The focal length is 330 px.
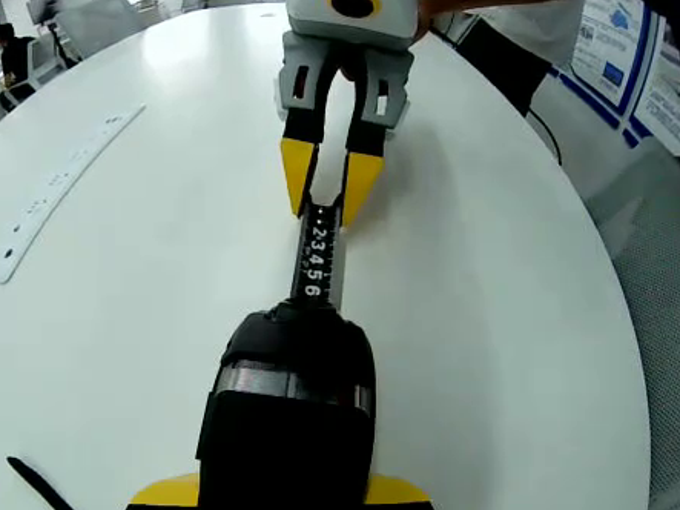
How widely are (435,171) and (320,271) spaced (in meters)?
0.17

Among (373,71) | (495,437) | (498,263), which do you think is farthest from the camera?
(498,263)

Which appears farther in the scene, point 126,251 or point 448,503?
point 126,251

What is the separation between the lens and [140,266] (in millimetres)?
192

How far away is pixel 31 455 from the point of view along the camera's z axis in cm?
9.7

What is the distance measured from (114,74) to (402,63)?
25.92 inches

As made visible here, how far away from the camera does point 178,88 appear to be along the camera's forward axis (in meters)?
0.40

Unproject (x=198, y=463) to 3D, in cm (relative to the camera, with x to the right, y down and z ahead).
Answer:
(-6.7, 10.0, 12.3)

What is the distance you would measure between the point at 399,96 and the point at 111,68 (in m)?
0.75

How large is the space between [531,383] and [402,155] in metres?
0.23

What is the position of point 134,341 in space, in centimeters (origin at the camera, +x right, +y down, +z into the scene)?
(-12.0, 4.7, 15.8)

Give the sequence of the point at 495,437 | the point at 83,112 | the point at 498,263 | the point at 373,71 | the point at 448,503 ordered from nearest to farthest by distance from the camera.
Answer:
the point at 448,503 < the point at 495,437 < the point at 373,71 < the point at 498,263 < the point at 83,112

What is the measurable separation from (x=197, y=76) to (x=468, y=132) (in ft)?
1.34

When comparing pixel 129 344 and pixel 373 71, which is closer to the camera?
pixel 129 344

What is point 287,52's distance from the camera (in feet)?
0.62

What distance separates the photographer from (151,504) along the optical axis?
0.06 metres

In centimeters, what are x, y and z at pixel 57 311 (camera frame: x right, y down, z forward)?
(-19.6, 3.0, 16.1)

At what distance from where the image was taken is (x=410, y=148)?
1.037 ft

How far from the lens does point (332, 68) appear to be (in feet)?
0.66

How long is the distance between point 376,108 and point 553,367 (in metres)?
0.21

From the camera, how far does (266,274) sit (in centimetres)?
19.8

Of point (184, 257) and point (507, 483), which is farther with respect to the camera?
point (184, 257)

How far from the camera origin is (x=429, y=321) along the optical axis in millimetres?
191
